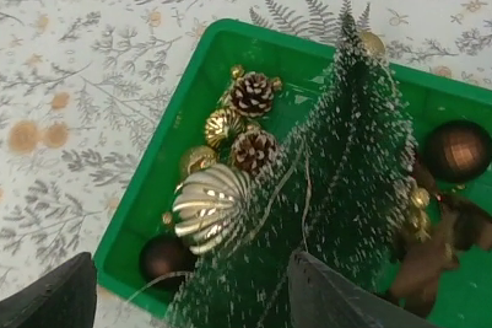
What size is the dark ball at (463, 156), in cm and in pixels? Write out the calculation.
Physical size ≈ 4.6 cm
Endpoints: (435, 128), (480, 173)
Apparent size = sqrt((480 - 435)^2 + (173 - 128)^2) = 64 px
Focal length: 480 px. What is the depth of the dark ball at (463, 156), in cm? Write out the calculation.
Depth = focal length * physical size / apparent size = 480 * 4.6 / 64 = 34.5 cm
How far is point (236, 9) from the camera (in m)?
0.48
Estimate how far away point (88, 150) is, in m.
0.49
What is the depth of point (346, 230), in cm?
28.2
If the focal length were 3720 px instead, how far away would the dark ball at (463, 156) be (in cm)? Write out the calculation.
Depth = focal length * physical size / apparent size = 3720 * 4.6 / 64 = 267.4 cm
